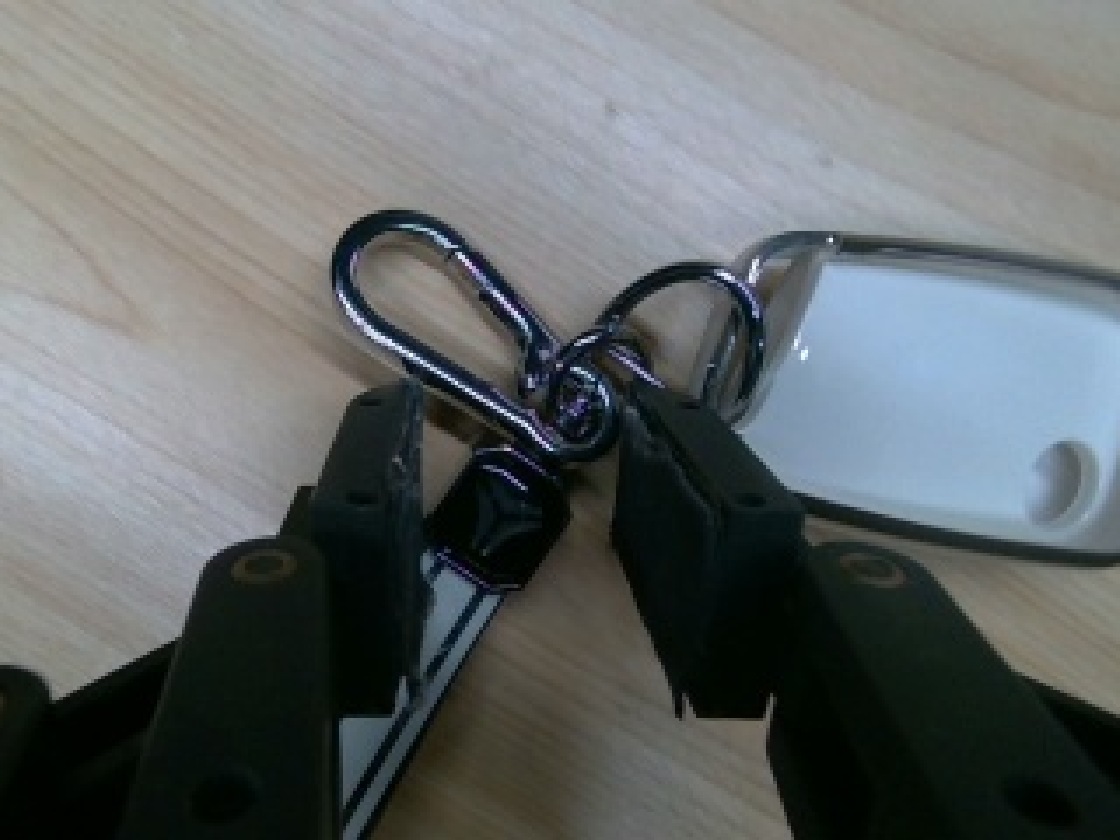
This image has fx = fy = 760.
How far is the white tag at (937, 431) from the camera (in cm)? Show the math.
True size ≈ 4.4 cm
Opposite edges: (919, 537), (970, 247)
Apparent size = sqrt((970 - 919)^2 + (537 - 247)^2) = 294 px
Depth = focal length * true size / apparent size = 760 * 4.4 / 294 = 11.4 cm
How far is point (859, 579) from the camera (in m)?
0.068
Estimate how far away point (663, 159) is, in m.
0.112
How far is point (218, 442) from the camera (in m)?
0.113
